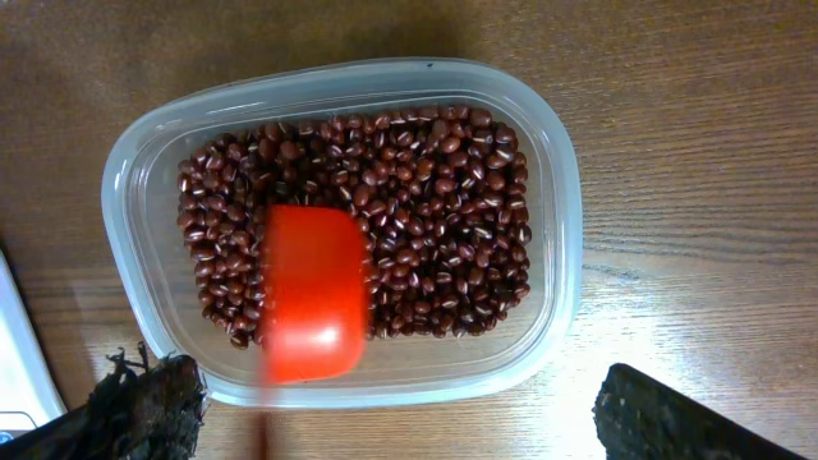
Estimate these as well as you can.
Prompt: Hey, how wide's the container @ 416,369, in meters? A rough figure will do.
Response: The estimated width of the container @ 416,369 is 0.16 meters.

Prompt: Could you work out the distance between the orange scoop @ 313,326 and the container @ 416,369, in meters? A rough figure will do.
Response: The straight-line distance between the orange scoop @ 313,326 and the container @ 416,369 is 0.04 meters.

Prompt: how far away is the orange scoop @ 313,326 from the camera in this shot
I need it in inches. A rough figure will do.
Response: The camera is separated from the orange scoop @ 313,326 by 6 inches.

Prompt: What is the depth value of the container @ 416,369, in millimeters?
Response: The range from the camera to the container @ 416,369 is 162 millimeters.

